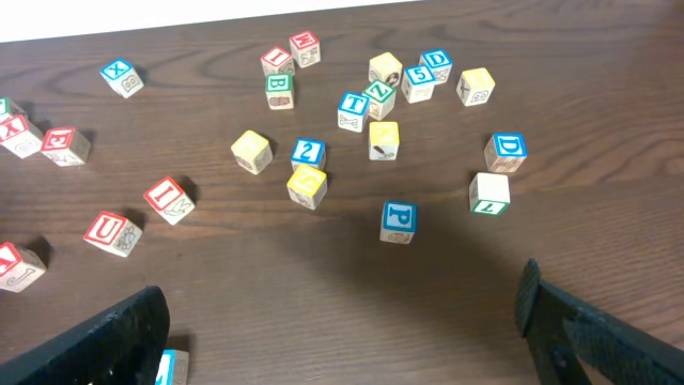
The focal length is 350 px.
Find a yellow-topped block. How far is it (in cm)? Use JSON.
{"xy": [307, 180], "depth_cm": 34.1}
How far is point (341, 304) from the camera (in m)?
0.313
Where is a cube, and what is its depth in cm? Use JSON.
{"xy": [22, 267], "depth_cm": 30.7}
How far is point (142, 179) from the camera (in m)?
0.380
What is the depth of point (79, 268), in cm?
33.2
